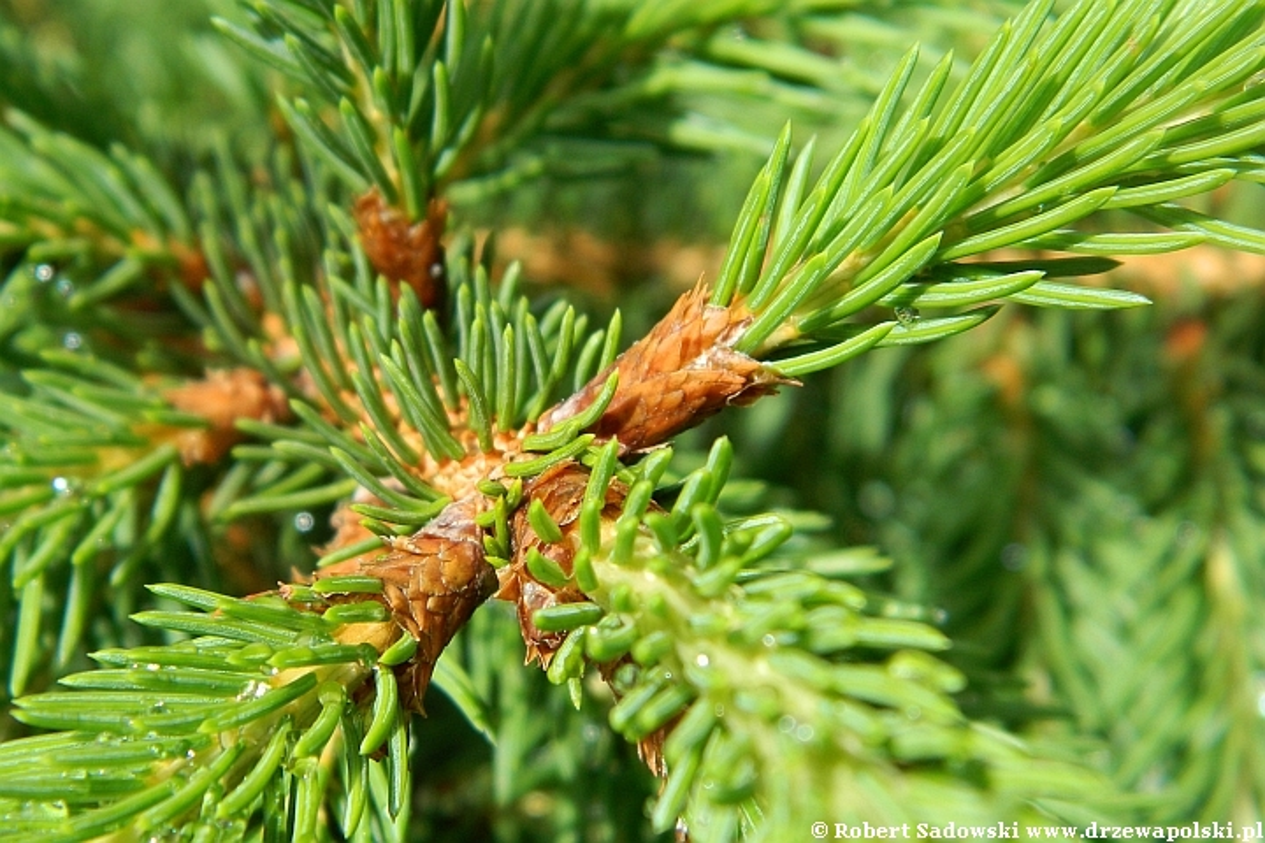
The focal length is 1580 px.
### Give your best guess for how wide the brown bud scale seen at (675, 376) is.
~0.5 cm.

